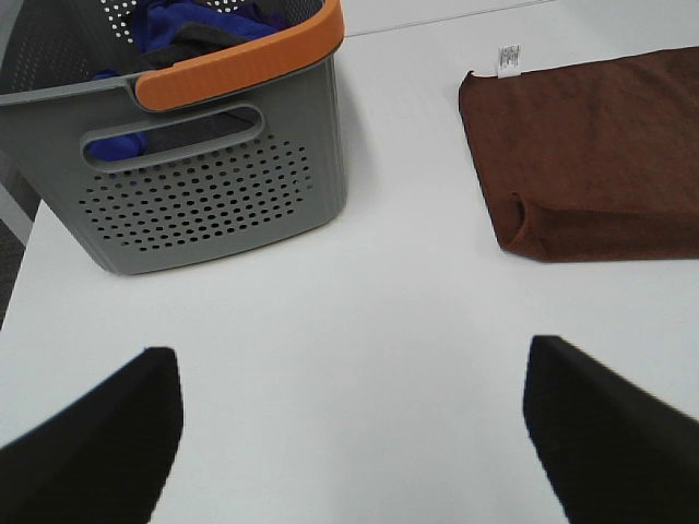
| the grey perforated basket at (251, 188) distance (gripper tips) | 31.2 centimeters |
